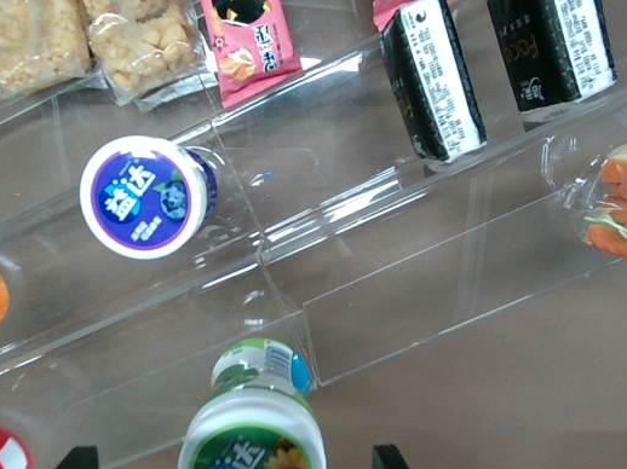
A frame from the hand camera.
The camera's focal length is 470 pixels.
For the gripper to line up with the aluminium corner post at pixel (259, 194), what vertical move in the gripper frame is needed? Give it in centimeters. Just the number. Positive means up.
aluminium corner post not found
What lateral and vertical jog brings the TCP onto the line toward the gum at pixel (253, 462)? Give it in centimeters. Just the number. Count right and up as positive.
[+0, -1]
